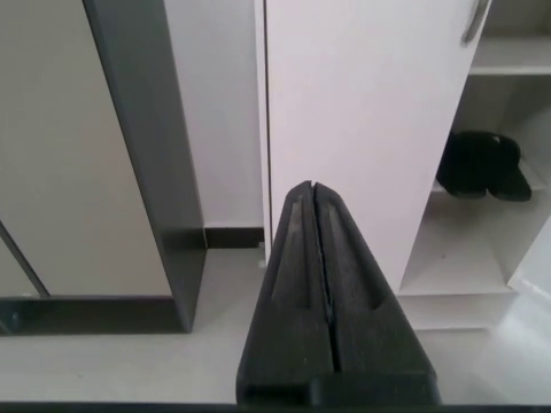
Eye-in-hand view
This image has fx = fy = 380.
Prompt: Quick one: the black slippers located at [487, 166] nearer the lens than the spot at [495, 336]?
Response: Yes.

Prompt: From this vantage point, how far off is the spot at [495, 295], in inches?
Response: About 31.3 inches from the camera.

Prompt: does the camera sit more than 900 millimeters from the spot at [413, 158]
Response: No.

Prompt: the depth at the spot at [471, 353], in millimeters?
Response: Depth: 790 millimeters.

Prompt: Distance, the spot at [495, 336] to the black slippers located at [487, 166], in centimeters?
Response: About 40.4 centimeters apart.

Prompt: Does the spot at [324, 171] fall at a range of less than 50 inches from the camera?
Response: Yes.

